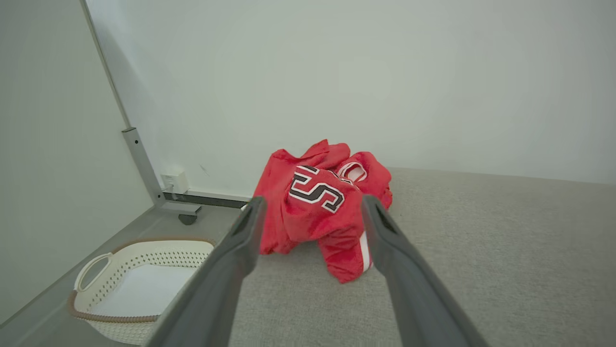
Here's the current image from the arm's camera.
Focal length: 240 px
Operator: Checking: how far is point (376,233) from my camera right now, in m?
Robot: 0.08 m
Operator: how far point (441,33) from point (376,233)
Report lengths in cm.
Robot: 64 cm
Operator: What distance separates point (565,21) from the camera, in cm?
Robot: 47 cm
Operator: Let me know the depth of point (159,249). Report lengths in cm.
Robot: 64 cm
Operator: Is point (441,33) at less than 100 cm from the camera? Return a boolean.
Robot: true
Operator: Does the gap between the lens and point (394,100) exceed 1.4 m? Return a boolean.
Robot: false
